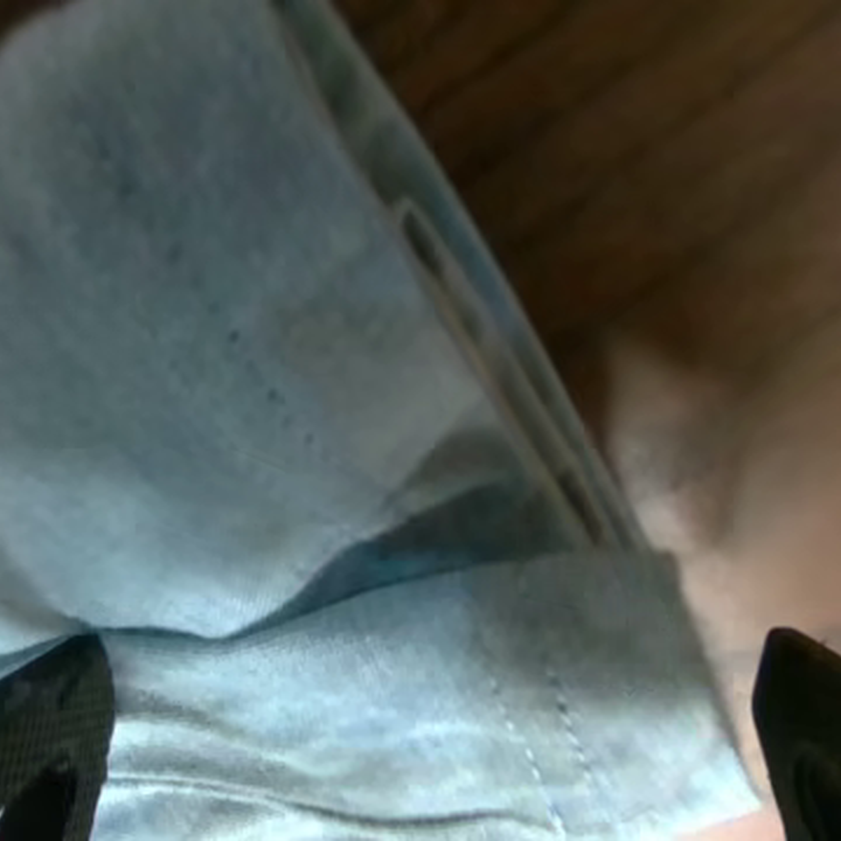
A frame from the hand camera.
What left-right shift would put the TCP in line with the cloth at (124, 388)? (in centimetres) Reply in plain English. Answer: 3.5 centimeters to the left or so.
